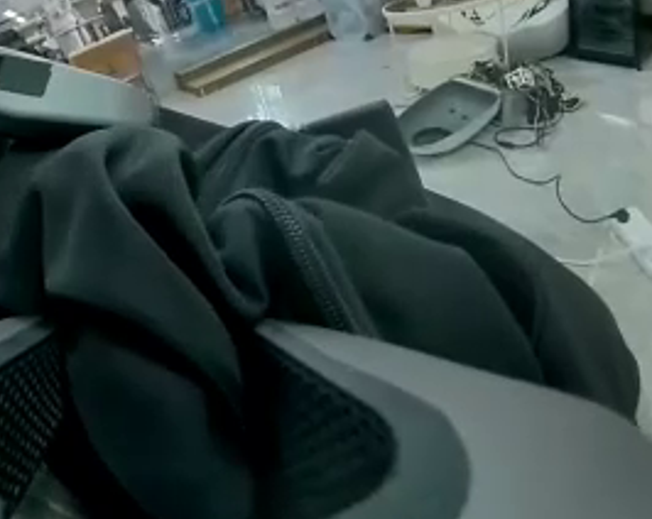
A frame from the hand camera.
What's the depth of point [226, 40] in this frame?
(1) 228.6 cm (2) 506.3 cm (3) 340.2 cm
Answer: 3
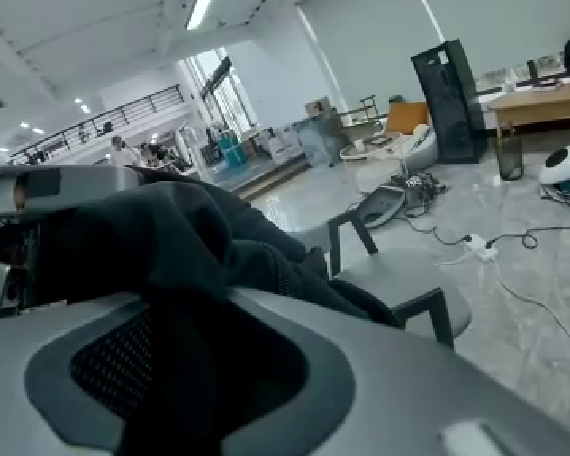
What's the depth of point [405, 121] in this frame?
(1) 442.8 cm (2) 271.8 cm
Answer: 2
